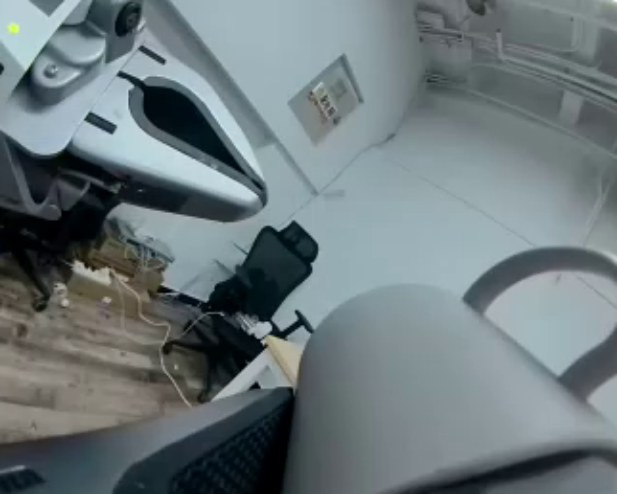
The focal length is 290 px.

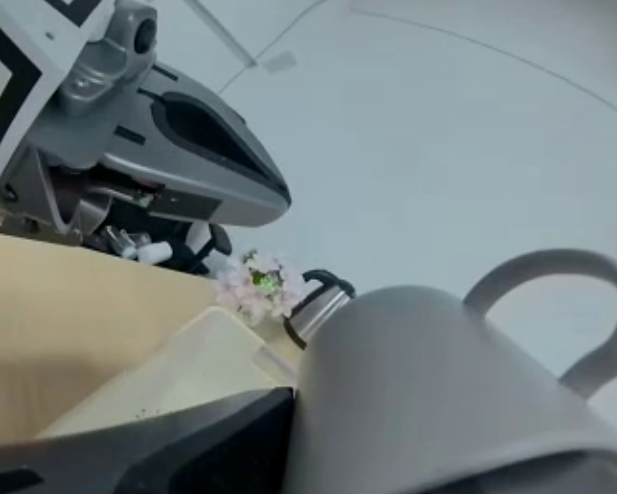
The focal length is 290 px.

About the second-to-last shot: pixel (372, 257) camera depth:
2.03 m
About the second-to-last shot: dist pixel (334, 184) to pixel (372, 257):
0.75 m
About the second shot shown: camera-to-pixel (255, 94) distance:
1.57 m
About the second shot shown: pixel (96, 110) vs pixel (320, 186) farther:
Pixel (320, 186)
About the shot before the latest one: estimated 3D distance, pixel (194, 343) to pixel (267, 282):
0.61 m
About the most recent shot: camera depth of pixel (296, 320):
0.77 m
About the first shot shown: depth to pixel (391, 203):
2.14 m
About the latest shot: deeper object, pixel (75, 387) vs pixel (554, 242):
Pixel (554, 242)
